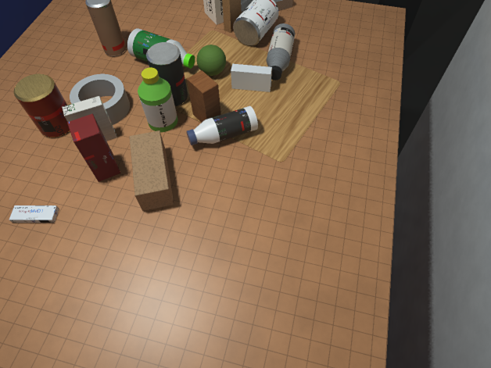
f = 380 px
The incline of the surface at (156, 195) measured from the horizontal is 89 degrees.
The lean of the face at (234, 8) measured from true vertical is 0 degrees.
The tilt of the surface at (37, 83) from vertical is 90 degrees.
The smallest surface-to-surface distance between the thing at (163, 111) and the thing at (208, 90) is 0.034 m.
